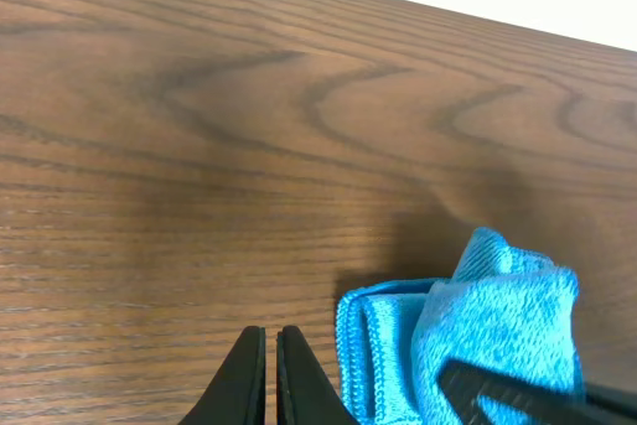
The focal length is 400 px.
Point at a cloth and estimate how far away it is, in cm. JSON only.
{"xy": [486, 317], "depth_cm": 16.1}
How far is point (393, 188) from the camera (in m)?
0.253
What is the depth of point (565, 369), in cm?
14.8
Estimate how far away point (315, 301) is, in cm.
21.5
